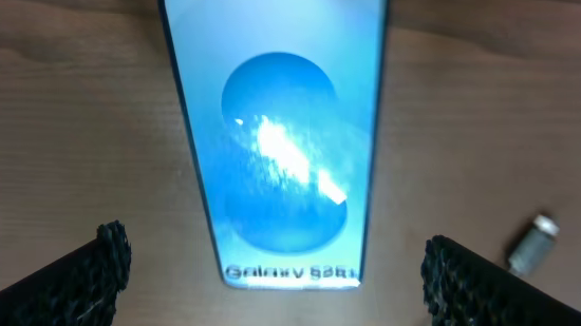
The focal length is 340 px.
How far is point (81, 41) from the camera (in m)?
0.13
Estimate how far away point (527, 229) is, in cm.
16.7
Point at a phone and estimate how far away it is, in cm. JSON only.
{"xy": [276, 25], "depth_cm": 11.3}
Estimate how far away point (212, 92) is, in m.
0.13
